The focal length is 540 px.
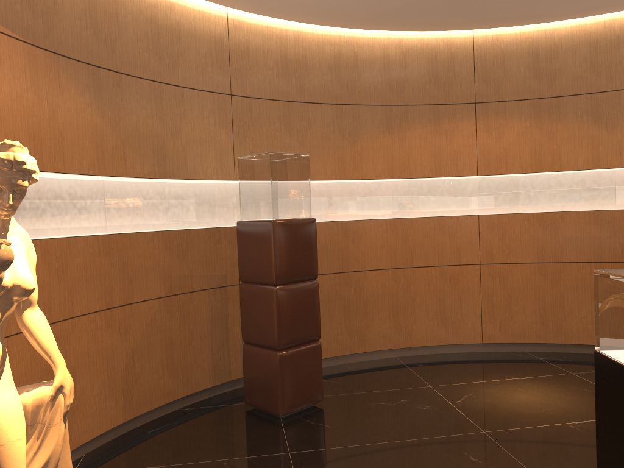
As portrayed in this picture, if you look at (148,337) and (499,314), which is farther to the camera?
(499,314)

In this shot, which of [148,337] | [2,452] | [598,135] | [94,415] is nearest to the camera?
[2,452]

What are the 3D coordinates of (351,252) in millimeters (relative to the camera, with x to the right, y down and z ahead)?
(400, 186, 5412)

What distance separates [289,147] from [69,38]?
7.06 feet

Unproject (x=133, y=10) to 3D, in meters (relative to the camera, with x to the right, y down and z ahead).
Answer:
(-1.32, -1.65, 3.98)

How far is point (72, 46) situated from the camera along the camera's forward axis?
138 inches

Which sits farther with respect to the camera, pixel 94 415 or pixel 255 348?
pixel 255 348

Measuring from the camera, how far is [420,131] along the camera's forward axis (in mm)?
5548

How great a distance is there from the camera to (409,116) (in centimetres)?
553

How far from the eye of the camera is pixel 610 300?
234 cm

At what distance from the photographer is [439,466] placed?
3218 mm

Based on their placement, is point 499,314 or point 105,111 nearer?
point 105,111

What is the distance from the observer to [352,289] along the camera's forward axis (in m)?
5.43

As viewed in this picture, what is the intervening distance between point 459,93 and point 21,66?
13.3ft

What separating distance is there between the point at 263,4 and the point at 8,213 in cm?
331

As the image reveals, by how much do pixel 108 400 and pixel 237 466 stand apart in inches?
41.7

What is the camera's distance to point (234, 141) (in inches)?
187

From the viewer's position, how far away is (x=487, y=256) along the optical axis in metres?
5.61

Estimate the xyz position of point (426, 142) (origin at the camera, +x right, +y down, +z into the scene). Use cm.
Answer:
(118, -94, 556)

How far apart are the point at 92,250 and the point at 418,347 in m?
3.48

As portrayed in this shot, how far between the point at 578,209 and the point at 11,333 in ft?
16.5

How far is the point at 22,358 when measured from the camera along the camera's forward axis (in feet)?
9.98

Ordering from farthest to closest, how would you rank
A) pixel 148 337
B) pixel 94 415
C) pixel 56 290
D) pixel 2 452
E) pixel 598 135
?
pixel 598 135 > pixel 148 337 > pixel 94 415 > pixel 56 290 > pixel 2 452
